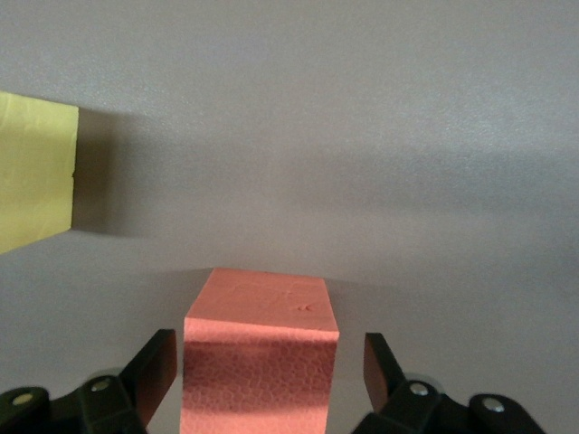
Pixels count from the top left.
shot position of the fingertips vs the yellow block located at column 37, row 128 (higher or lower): lower
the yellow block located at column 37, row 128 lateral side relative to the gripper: left
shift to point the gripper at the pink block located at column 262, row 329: left by 0 inches and up by 1 inch
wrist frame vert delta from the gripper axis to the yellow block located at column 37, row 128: up by 4 inches
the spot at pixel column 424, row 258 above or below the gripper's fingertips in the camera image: above
